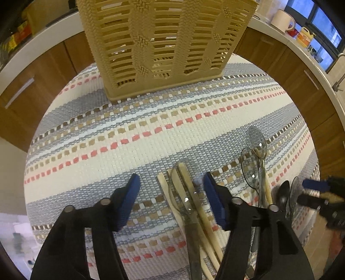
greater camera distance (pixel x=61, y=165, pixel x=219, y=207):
pixel x=61, y=165
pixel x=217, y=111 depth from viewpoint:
165mm
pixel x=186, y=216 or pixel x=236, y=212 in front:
pixel x=236, y=212
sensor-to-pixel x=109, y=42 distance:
80mm
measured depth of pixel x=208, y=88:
178mm
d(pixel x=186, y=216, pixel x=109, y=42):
178mm
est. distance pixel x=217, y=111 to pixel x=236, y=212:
131mm
